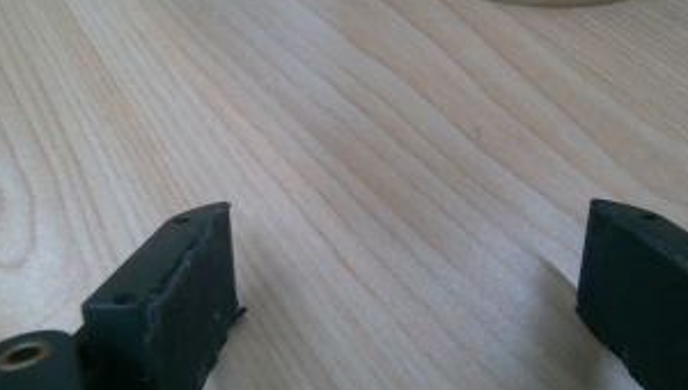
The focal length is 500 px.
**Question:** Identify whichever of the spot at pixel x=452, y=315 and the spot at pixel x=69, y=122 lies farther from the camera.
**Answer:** the spot at pixel x=69, y=122

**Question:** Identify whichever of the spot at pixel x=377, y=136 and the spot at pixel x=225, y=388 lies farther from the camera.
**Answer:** the spot at pixel x=377, y=136

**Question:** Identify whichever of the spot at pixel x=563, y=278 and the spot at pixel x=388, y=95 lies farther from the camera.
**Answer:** the spot at pixel x=388, y=95

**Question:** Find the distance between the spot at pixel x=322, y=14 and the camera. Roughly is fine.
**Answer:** 148 mm

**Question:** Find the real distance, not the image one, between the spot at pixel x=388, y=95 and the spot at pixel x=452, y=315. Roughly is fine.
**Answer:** 60 mm

